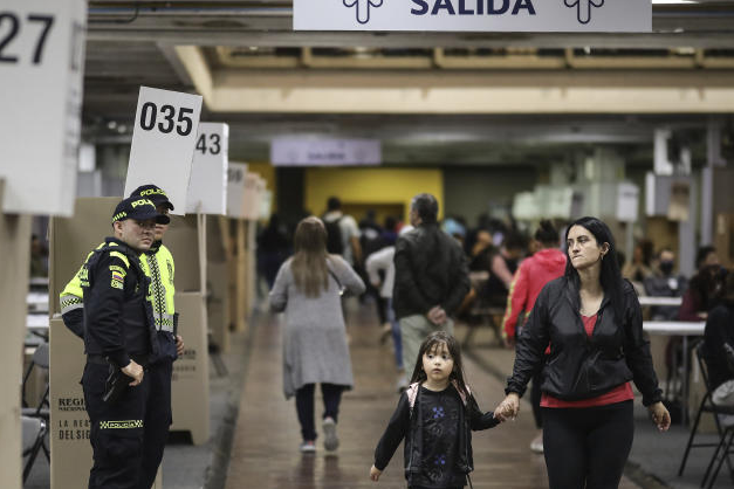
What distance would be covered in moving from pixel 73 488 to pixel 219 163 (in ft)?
18.4

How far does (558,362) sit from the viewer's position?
10.7 m

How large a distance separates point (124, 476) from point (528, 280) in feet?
20.5

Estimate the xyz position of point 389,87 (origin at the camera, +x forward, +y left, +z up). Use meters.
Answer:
(38.27, -0.32, 2.25)

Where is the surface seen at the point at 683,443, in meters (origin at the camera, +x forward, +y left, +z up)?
(19.18, -2.26, -1.43)

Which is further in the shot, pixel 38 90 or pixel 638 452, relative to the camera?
pixel 638 452

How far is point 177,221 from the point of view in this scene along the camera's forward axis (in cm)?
1829

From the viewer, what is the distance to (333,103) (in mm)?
38404

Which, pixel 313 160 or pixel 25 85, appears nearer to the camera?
pixel 25 85

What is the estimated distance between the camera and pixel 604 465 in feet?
35.2

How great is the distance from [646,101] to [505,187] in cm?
4167

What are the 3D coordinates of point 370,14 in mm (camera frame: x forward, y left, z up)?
(14005, -18, 1201)

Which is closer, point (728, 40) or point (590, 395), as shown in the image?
point (590, 395)

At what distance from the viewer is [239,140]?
5630cm

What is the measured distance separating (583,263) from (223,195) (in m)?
8.18

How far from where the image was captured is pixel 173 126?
45.4 feet

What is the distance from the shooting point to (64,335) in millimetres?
13487

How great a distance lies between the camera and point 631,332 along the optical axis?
1076 centimetres

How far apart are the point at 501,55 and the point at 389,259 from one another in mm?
12980

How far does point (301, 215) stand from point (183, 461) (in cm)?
5360

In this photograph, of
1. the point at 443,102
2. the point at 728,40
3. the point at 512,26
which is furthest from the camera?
the point at 443,102

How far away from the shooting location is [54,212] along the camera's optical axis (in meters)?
7.12

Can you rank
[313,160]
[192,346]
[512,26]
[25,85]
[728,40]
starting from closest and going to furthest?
[25,85], [512,26], [192,346], [728,40], [313,160]
